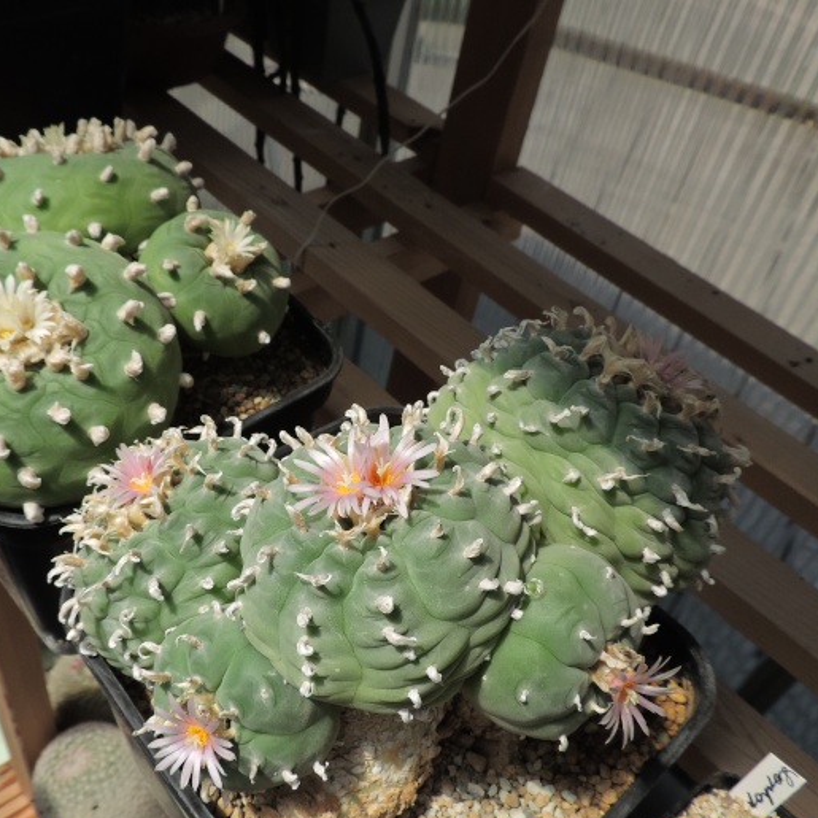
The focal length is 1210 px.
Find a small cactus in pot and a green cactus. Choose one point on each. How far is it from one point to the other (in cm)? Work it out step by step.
Small cactus in pot: pixel (24, 369), depth: about 39.1 cm
Green cactus: pixel (601, 443), depth: about 35.3 cm
Offset across the image: about 18.0 cm
Depth offset = 39.1 - 35.3 = 3.8 cm
Total distance = sqrt(offset across the image^2 + depth offset^2) = sqrt(18.0^2 + 3.8^2) = 18.4 cm
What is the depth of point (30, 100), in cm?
54.9
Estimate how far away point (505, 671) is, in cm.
33.2
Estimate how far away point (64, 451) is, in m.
0.400
